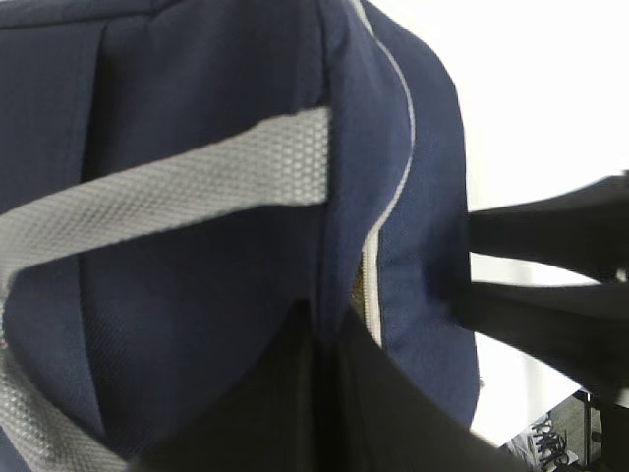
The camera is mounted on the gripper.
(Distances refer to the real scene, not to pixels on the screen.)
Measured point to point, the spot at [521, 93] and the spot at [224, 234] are 50 cm apart.
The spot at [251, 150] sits 10 cm from the camera.
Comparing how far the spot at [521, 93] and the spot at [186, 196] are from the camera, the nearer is the spot at [186, 196].
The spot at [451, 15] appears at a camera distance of 46 cm.
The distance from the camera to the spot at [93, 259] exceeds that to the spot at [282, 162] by 2 cm.
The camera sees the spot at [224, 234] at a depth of 12 cm.
